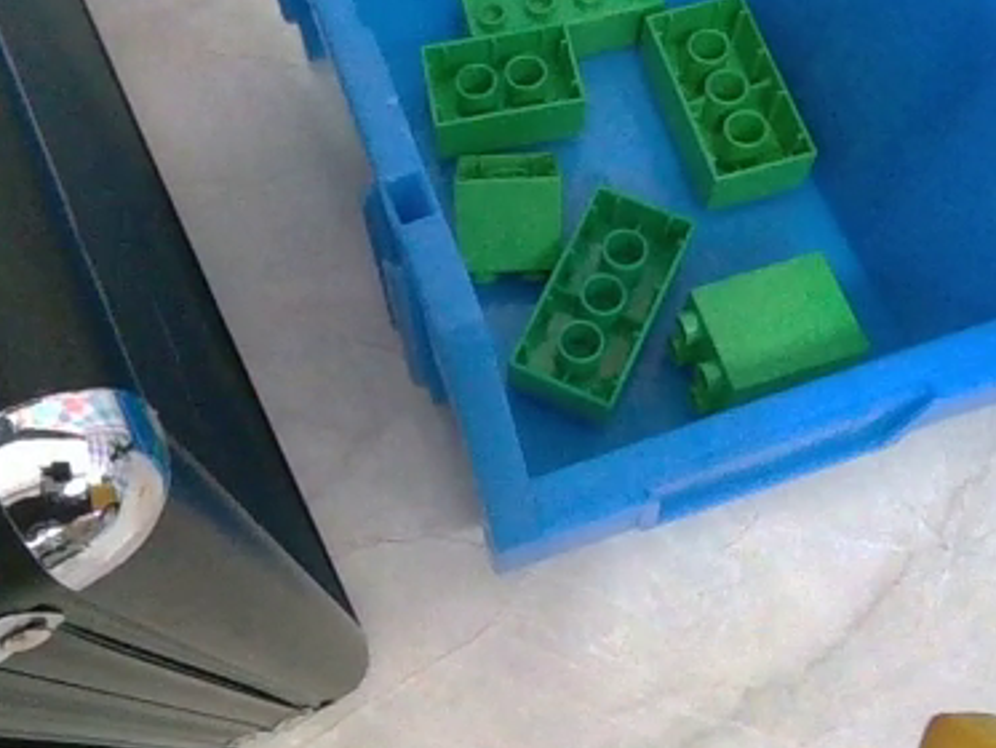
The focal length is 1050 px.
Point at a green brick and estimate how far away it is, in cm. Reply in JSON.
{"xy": [770, 329], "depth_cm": 28.2}
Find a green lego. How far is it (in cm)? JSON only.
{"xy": [735, 121], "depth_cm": 31.9}
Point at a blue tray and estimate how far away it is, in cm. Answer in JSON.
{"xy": [989, 94], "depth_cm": 23.2}
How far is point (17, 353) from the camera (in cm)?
10.6
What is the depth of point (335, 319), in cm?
33.9
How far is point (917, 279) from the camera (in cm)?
28.5
